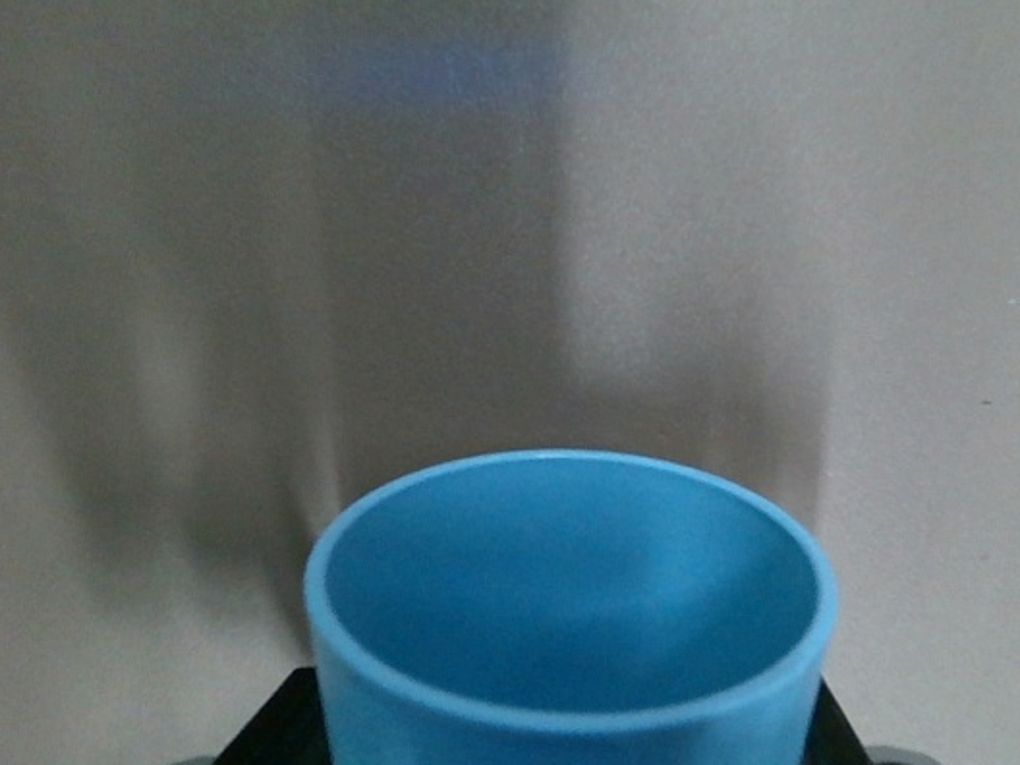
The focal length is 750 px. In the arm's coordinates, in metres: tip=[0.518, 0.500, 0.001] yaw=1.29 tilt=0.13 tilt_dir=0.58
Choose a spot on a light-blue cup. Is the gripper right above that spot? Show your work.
Light-blue cup: at (565, 677)
Where the gripper would land: (558, 680)
Error right in the picture ≈ 0.001 m
Error up in the picture ≈ 0.004 m
Picture right, in the arm's axes = (cos(yaw), sin(yaw)) = (cos(1.29), sin(1.29)) = (0.277, 0.961)
Picture up, in the arm's axes = (-sin(yaw), cos(yaw)) = (-0.961, 0.277)
Move = error right × picture right + error up × picture up = 0.001 × (0.277, 0.961) + 0.004 × (-0.961, 0.277) = (-0.004, 0.002) m
Goal = tip + move = (0.518, 0.500) + (-0.004, 0.002) = (0.514, 0.502) m
Length of the move = √((-0.004)² + 0.002²) = 0.004 m
Lined up (within 0.02 m)? 0.004 < 0.02, so yes
